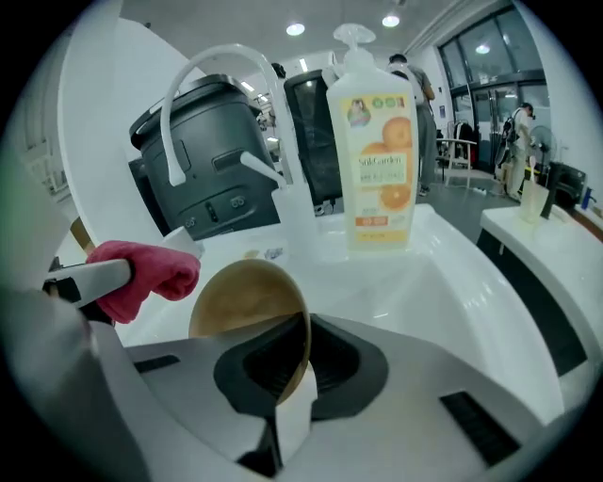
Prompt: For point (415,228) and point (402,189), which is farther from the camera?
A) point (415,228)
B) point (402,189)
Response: A

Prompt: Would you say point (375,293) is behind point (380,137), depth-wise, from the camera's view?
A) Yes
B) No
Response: A

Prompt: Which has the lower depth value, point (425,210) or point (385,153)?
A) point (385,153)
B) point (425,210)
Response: A

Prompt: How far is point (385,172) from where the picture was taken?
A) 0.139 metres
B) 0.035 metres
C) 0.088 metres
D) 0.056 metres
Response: A

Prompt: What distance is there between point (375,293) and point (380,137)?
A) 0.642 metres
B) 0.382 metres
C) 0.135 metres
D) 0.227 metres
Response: D

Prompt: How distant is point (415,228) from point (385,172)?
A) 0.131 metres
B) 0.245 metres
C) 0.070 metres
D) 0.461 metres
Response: A

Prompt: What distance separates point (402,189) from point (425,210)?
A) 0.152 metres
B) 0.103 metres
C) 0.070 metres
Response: A

